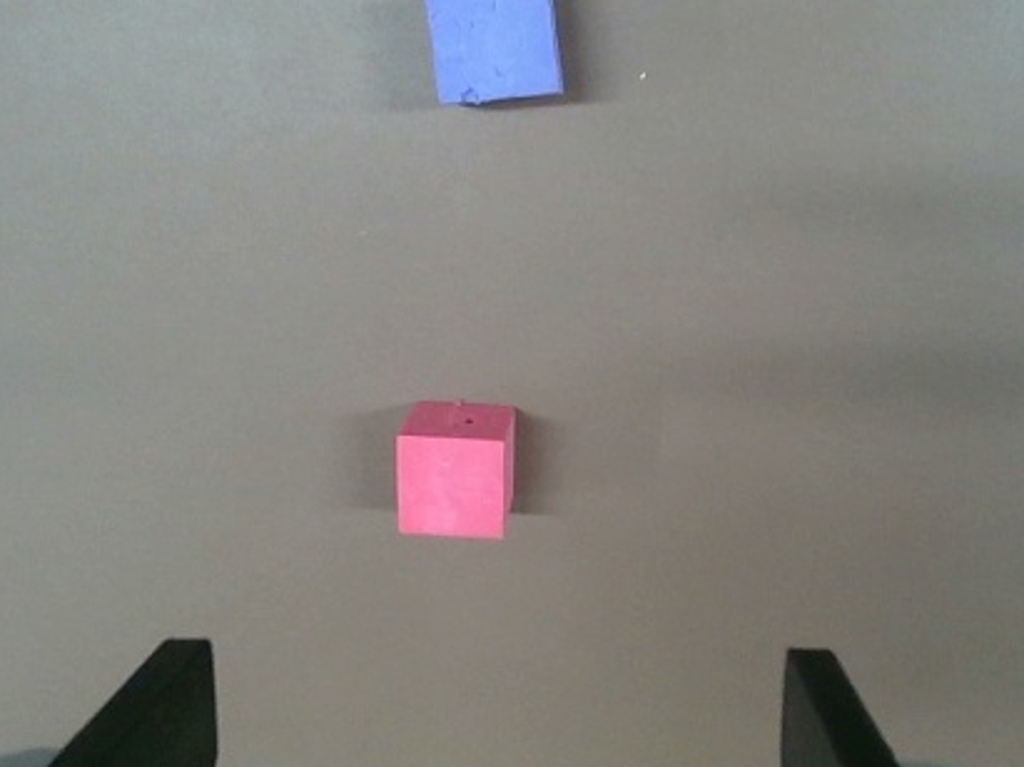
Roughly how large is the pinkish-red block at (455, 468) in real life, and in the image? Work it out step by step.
Real size ≈ 8.0 cm
Opposite edges: (455, 402), (455, 536)
Apparent size = 536 - 402 = 134 px
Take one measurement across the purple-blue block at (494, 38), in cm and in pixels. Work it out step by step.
Real size ≈ 5.9 cm
Opposite edges: (434, 46), (553, 31)
Apparent size = √((553 - 434)² + (46 - 31)²) = 120 px
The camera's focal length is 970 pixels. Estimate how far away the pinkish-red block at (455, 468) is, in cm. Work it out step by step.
Distance from the camera = focal length · real size / apparent size = 970 · 8.0 / 134 = 57.9 cm
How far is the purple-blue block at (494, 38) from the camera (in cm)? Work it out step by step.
Distance from the camera = focal length · real size / apparent size = 970 · 5.9 / 120 = 47.7 cm
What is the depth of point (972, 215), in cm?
54.5
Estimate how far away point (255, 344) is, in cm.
58.3
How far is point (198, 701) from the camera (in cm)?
14.5
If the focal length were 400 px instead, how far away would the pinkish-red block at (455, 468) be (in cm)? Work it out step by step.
Distance from the camera = focal length · real size / apparent size = 400 · 8.0 / 134 = 23.9 cm
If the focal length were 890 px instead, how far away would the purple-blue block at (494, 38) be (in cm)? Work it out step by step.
Distance from the camera = focal length · real size / apparent size = 890 · 5.9 / 120 = 43.8 cm
